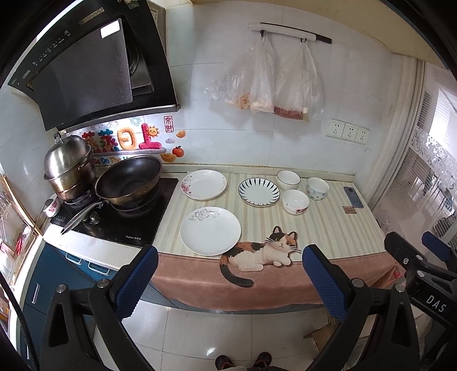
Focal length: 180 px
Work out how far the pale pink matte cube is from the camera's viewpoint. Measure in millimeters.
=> Not in frame
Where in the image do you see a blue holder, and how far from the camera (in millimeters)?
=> No blue holder in view
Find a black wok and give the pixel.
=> 128,181
